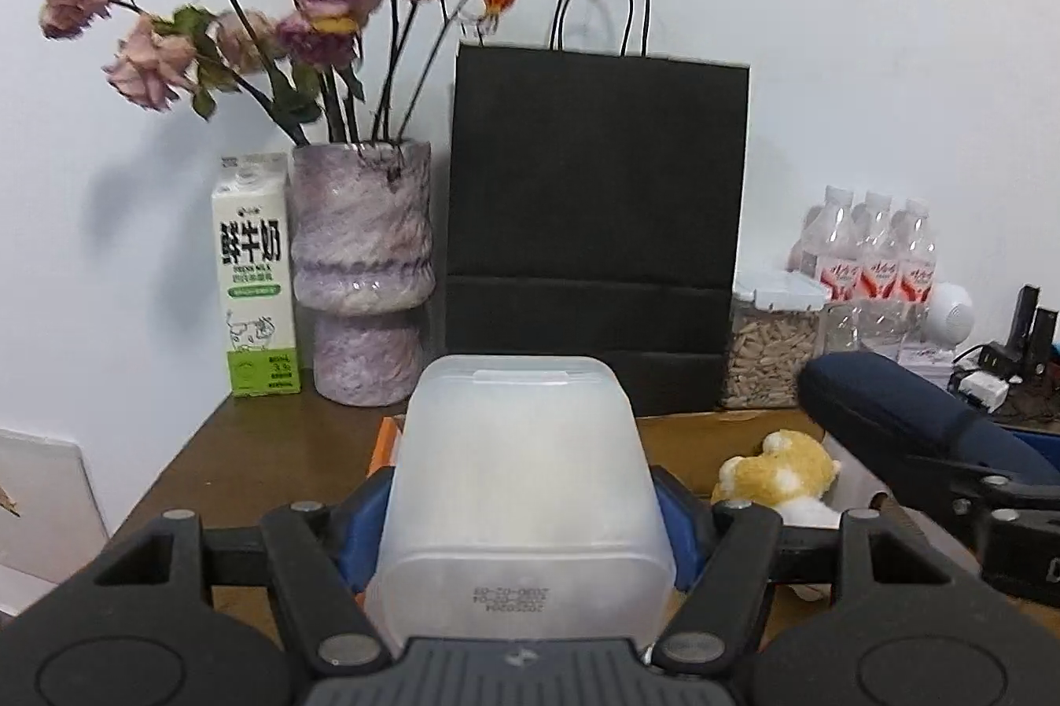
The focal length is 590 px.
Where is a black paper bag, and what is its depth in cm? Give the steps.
Position in the image: (600, 216)
Opposite edges: (447, 214), (738, 241)
Size in pixels = sqrt((738 - 447)^2 + (241 - 214)^2) = 292 px
True size ≈ 25.4 cm
Depth = focal length * true size / size in pixels = 590 * 25.4 / 292 = 51.3 cm
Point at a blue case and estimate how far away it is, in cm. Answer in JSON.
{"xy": [912, 413], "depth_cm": 17.6}
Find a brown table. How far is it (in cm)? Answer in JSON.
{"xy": [230, 460], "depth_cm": 43.5}
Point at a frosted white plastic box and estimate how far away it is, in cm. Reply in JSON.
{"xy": [520, 490], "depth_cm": 11.6}
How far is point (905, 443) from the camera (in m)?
0.171
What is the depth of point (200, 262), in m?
0.604
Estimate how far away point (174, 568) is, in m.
0.073
